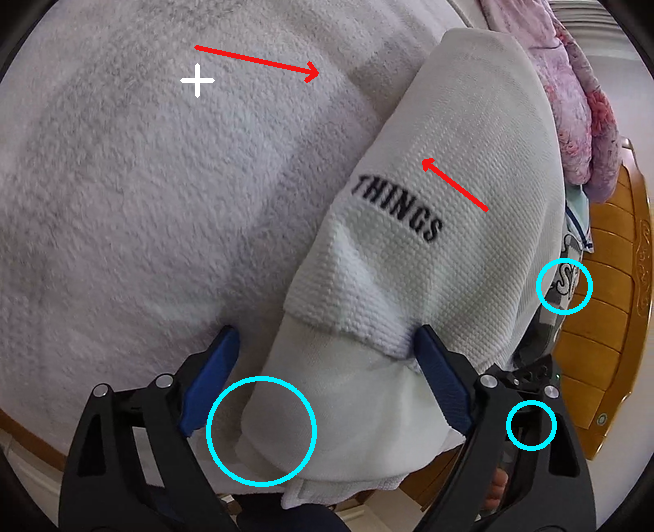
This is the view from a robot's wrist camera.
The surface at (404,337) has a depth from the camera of 112 mm.
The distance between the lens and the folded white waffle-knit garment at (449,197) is 103 mm.
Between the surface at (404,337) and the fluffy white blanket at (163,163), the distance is 138 mm.
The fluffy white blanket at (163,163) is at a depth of 88 mm.
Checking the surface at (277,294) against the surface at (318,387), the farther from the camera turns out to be the surface at (277,294).
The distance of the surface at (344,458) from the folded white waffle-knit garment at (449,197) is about 142 mm.
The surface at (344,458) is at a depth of 104 mm.
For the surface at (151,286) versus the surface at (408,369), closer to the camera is the surface at (151,286).
